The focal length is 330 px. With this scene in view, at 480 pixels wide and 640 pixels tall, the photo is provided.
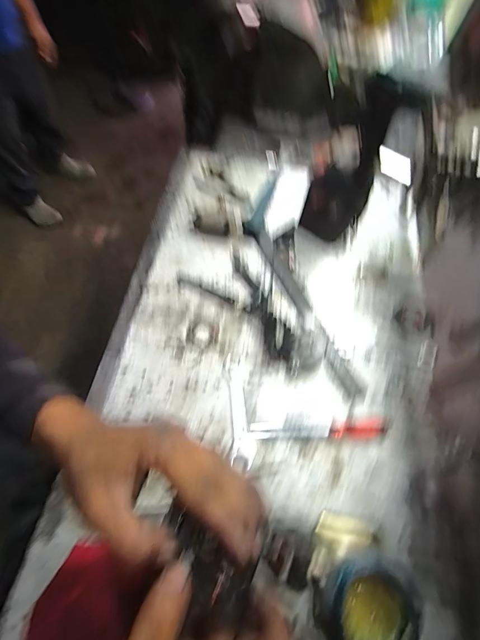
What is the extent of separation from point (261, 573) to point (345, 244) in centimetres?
62.5

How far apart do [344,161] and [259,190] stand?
0.223 meters

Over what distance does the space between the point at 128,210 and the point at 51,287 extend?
2.006ft

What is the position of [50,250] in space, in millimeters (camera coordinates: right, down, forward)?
(-1042, -379, 1790)

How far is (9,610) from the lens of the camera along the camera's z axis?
0.401 meters

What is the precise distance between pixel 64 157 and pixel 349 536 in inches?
86.09

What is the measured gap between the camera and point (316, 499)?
47.9 centimetres

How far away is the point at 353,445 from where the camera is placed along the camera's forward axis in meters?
0.519

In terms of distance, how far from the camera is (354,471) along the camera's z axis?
50.2 centimetres

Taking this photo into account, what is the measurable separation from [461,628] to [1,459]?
2.071ft

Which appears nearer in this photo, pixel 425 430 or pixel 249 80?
pixel 425 430

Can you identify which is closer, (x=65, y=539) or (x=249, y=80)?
(x=65, y=539)

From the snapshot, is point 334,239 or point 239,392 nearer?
point 239,392

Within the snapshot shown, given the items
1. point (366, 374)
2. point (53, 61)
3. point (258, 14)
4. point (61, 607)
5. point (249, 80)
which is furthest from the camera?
point (53, 61)

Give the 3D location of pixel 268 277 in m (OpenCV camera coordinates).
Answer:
(0.057, -0.084, 0.646)

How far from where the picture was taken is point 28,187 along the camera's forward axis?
1.843 m

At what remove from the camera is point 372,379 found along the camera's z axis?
1.888 feet

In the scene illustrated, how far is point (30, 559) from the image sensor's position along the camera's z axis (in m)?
0.426

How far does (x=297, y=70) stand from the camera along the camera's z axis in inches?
32.54

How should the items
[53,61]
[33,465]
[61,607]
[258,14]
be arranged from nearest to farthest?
[61,607]
[33,465]
[258,14]
[53,61]

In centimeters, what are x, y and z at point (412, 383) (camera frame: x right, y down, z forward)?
(30.6, 11.3, 57.9)

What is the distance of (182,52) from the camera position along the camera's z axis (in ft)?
2.948

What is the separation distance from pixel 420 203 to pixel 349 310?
0.228 m
